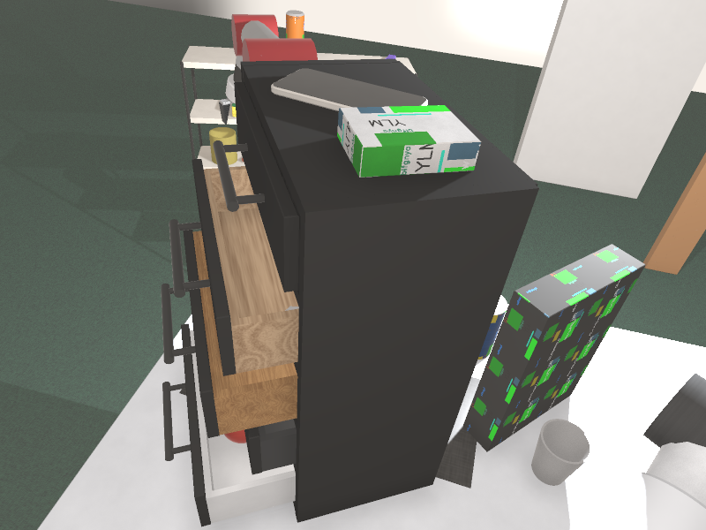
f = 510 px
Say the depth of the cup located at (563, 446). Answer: The z-distance from the camera to the cup located at (563, 446) is 75.4 cm.
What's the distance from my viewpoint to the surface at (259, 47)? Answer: The estimated depth of the surface at (259, 47) from the camera is 63.6 cm.
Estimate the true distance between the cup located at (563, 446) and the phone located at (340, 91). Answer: Measured in 3D, the distance from the cup located at (563, 446) to the phone located at (340, 91) is 60.2 cm.
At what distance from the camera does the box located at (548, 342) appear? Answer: The photo places the box located at (548, 342) at a depth of 64.1 cm.
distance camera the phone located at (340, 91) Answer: Judging by eye, the phone located at (340, 91) is 53.0 cm from the camera.
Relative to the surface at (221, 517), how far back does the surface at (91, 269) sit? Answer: The front-to-back separation from the surface at (221, 517) back to the surface at (91, 269) is 135.2 cm.
